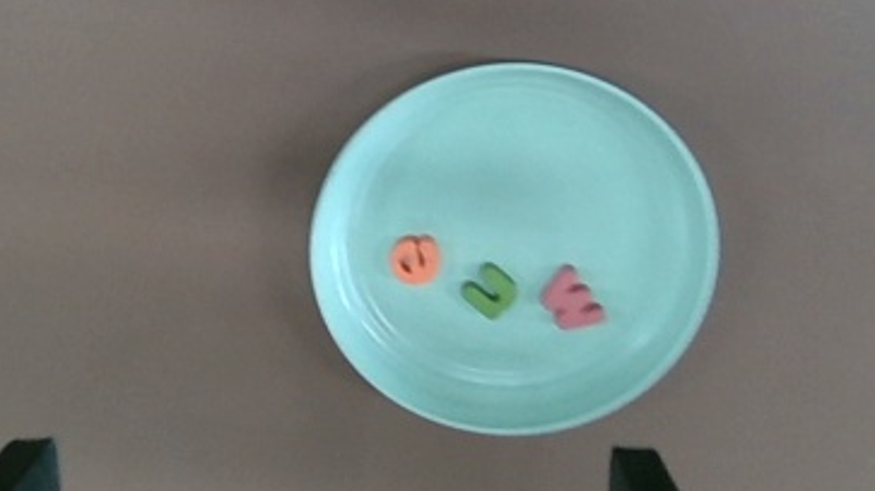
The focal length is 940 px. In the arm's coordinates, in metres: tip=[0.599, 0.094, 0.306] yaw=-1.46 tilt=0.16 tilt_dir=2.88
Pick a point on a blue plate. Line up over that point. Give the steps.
Blue plate: at (529, 169)
Spot straight below the gripper: (408, 94)
Offset right in the image ≈ 0.059 m
Offset up in the image ≈ -0.044 m
Image right, in the arm's axes = (cos(yaw), sin(yaw)) = (cos(-1.46), sin(-1.46)) = (0.111, -0.994)
Image up, in the arm's axes = (-sin(yaw), cos(yaw)) = (0.994, 0.111)
Move = offset right × image right + offset up × image up = 0.059 × (0.111, -0.994) + (-0.044) × (0.994, 0.111) = (-0.037, -0.064) m
Target = tip + move = (0.599, 0.094) + (-0.037, -0.064) = (0.562, 0.030) m
Distance to move = √((-0.037)² + (-0.064)²) = 0.074 m
Already lined up (within 0.02 m)? 0.074 ≥ 0.02, so no
